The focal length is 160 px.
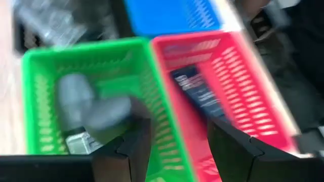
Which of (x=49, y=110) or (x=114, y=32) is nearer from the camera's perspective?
(x=49, y=110)

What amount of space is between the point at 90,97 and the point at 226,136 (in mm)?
127

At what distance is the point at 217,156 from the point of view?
87 millimetres

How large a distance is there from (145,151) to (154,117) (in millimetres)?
83

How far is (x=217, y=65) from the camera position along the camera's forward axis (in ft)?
0.752

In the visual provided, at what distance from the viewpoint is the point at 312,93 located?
19.85 inches

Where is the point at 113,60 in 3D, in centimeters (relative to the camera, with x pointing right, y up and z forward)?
(-5.4, 3.5, 17.9)

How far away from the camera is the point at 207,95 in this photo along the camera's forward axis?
0.202 meters

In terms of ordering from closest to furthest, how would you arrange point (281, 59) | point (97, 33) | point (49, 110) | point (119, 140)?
point (119, 140) → point (49, 110) → point (97, 33) → point (281, 59)

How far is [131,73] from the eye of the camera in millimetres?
209

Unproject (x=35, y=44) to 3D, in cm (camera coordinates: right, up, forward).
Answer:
(-11.6, 4.4, 14.7)

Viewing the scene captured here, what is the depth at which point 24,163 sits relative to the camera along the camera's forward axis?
3.6cm

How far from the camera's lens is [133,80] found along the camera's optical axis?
0.210 meters

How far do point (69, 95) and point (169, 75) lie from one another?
0.389ft

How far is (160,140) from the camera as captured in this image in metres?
0.161

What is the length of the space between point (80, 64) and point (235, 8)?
303mm

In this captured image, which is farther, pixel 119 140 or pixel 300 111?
pixel 300 111
